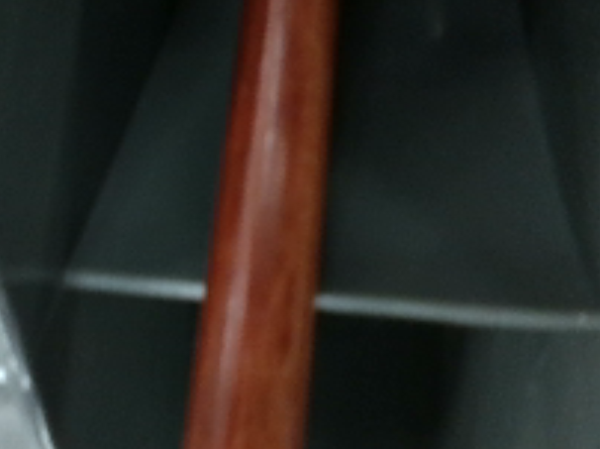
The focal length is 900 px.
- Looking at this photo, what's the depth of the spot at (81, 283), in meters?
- Depth: 0.08 meters.
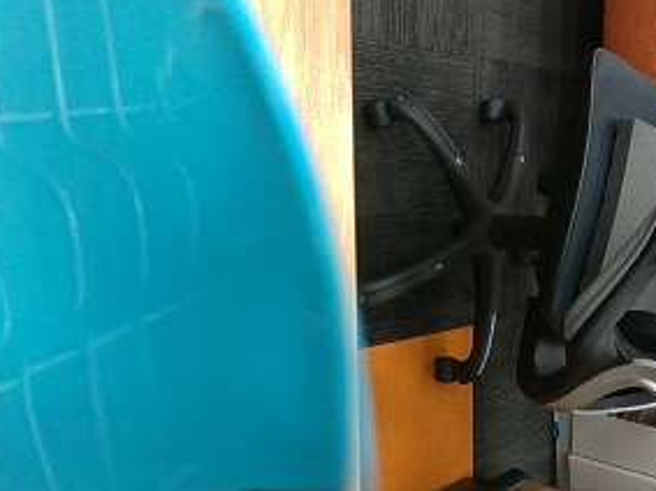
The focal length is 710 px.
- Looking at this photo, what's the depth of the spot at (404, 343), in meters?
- Depth: 1.44 meters.
